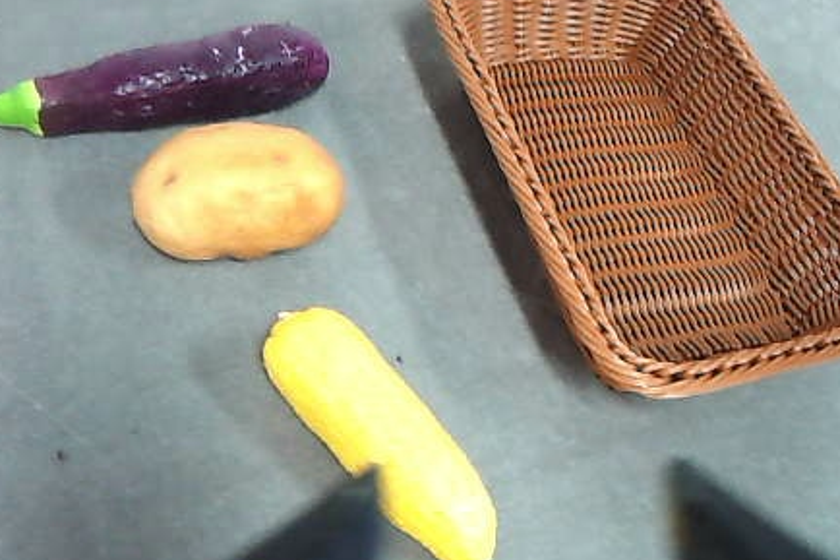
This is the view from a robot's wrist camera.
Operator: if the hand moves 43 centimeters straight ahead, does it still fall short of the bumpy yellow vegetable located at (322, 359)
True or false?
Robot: False
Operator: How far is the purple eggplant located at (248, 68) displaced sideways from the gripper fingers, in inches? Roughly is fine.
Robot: 6 inches left
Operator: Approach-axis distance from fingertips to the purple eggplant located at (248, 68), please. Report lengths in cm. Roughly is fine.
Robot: 36 centimeters
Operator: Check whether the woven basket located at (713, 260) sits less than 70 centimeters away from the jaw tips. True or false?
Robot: True
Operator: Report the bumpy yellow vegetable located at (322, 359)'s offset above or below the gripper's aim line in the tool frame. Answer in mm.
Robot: 74 millimeters down
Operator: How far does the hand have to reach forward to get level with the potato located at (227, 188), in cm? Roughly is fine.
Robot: 27 centimeters
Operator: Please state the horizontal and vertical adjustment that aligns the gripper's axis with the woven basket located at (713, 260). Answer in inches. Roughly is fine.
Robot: 4 inches right; 3 inches down
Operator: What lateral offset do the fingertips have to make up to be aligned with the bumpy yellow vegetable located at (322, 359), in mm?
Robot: 85 millimeters left
